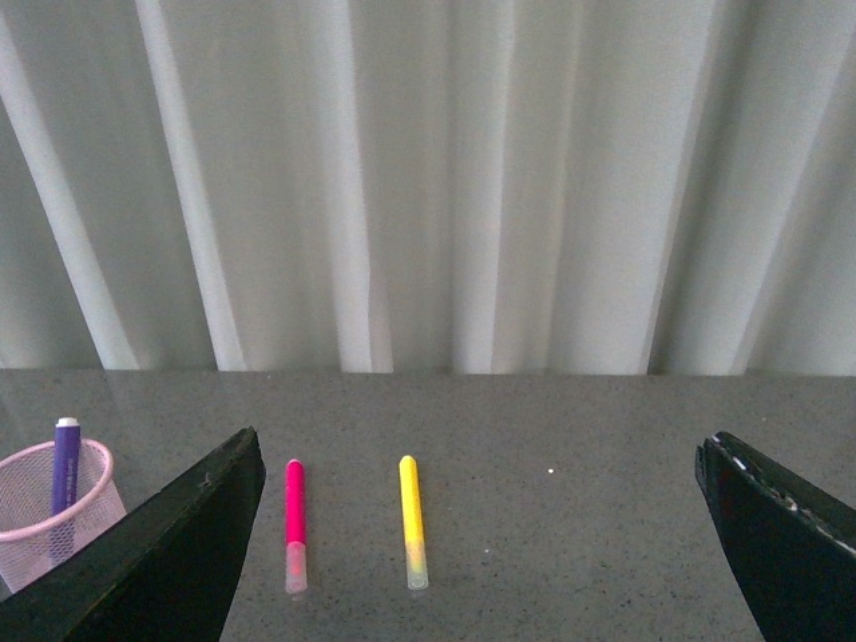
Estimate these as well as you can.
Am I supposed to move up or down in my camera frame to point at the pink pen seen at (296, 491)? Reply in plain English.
Judging by the wrist camera, the tool tip reaches alignment with the pink pen seen at (296, 491) by moving down.
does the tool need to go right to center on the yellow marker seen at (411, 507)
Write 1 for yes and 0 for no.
0
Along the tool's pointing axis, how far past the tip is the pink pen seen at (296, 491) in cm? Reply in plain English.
The gripper's remaining advance to be level with the pink pen seen at (296, 491) is 25.8 cm.
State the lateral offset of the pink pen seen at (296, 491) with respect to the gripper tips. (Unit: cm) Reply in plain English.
To line the gripper up with the pink pen seen at (296, 491), it needs to move 12.6 cm to the left.
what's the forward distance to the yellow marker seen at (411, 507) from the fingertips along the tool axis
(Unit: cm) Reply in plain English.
The axial distance from the jaws to the yellow marker seen at (411, 507) is 24.0 cm.
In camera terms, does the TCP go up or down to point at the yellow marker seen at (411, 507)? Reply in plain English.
In this camera frame, the fingers aim at the yellow marker seen at (411, 507) once they move down.
